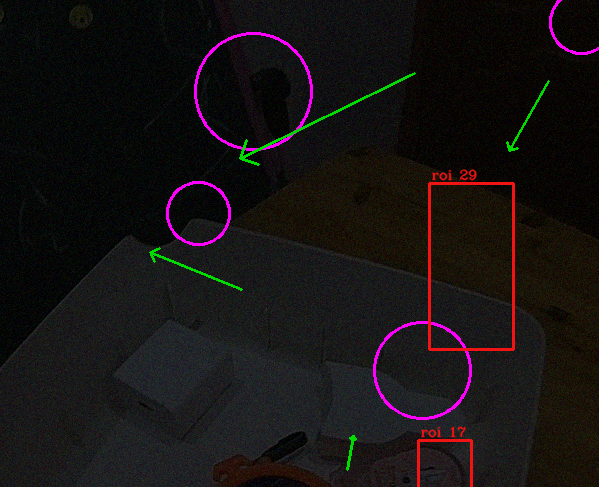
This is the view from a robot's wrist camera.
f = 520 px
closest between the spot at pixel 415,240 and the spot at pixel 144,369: the spot at pixel 144,369
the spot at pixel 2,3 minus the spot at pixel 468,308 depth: 6.9in
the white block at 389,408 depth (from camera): 11.0in
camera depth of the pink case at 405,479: 9.6in
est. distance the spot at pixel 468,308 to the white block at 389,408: 2.9in
